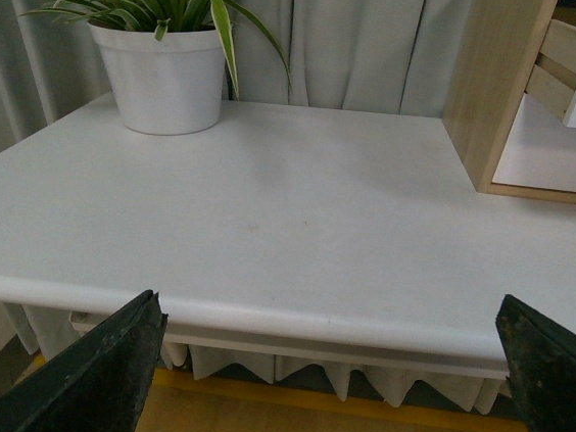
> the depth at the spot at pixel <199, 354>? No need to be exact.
97 cm.
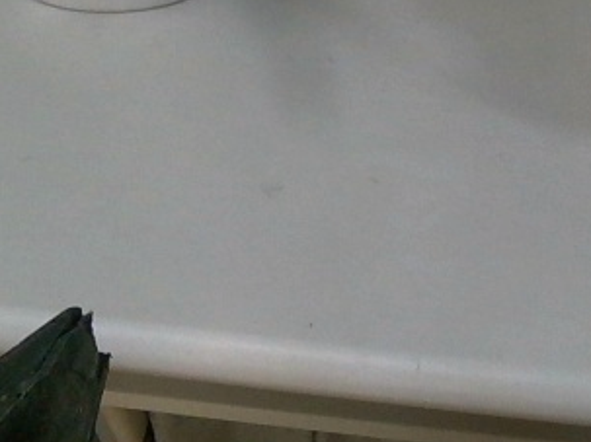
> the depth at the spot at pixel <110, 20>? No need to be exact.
56 cm.
